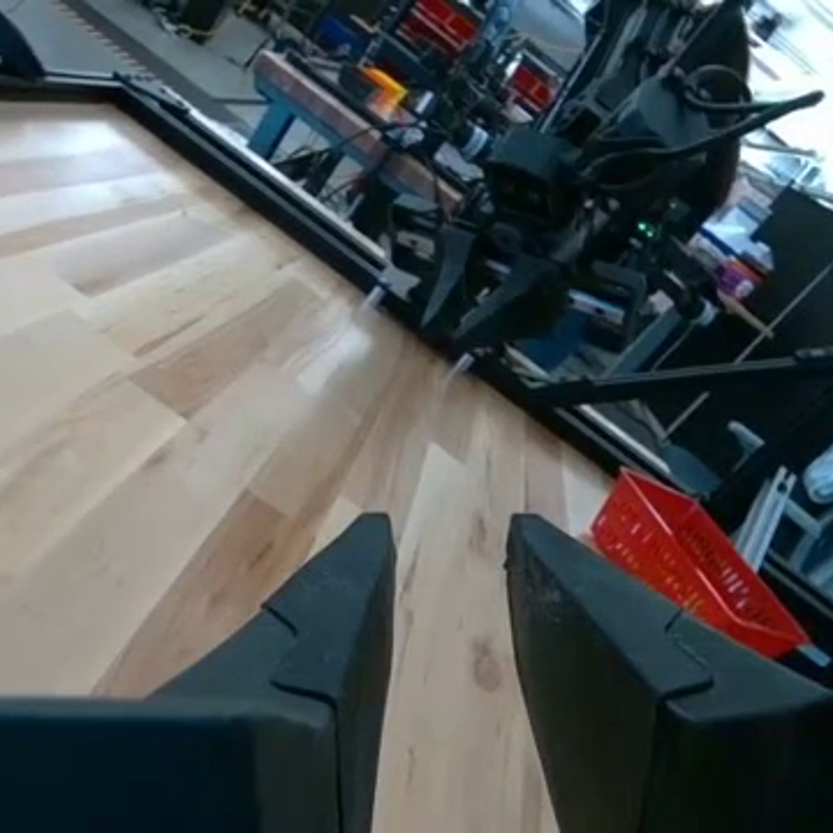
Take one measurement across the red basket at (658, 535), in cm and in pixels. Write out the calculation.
Physical size ≈ 17.0 cm
Opposite edges: (609, 500), (804, 633)
Size in the image = √((804 - 609)² + (633 - 500)²) = 236 px
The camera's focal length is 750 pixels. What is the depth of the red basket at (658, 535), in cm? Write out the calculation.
Depth = focal length × physical size / size in the image = 750 × 17.0 / 236 = 54.0 cm
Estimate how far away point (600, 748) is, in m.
0.07
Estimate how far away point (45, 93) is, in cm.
60.3
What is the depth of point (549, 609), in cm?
8.2
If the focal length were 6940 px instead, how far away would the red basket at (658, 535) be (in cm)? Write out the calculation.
Depth = focal length × physical size / size in the image = 6940 × 17.0 / 236 = 499.9 cm
